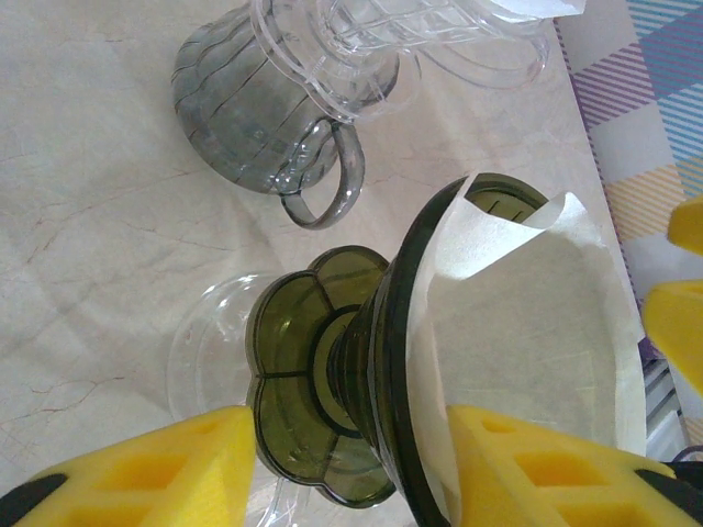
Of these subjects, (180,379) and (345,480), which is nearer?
(345,480)

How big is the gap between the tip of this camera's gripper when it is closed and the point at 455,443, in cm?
2.3

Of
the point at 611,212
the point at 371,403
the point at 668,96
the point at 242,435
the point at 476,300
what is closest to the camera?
the point at 242,435

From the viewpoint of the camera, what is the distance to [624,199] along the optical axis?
2.041 feet

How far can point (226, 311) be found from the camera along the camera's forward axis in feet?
0.80

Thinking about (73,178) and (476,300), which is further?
(73,178)

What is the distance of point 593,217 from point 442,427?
0.57m

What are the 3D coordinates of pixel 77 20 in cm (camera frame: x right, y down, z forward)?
(-14.1, -12.9, 22.5)

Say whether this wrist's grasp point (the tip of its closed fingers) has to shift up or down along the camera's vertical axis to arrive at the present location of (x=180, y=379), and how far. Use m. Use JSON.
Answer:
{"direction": "down", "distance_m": 0.024}

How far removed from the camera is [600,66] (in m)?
0.62

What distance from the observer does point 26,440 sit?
0.591 ft

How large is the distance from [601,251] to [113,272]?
210mm

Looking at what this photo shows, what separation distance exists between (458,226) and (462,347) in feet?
0.19

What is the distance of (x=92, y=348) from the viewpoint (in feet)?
0.66

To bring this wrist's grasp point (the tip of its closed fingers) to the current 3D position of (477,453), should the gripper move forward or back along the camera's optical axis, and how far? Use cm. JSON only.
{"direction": "back", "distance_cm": 2.1}

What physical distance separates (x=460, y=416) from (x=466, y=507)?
0.053 ft

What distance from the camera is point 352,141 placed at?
0.684 ft

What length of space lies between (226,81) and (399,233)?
0.17m

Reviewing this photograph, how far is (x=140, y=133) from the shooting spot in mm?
233

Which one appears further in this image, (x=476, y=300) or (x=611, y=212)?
(x=611, y=212)

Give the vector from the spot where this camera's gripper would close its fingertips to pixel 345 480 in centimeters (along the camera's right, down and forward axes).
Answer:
(-0.1, 4.2, 6.2)

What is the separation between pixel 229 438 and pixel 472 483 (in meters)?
0.04

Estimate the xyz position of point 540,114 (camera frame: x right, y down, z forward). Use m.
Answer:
(0.241, -0.185, 0.527)

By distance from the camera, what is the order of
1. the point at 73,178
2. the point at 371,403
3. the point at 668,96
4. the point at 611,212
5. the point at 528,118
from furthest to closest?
the point at 611,212
the point at 668,96
the point at 528,118
the point at 73,178
the point at 371,403

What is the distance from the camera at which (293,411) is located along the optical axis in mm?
150

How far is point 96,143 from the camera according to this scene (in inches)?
8.63

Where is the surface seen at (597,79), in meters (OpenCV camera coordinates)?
(0.370, -0.273, 0.627)
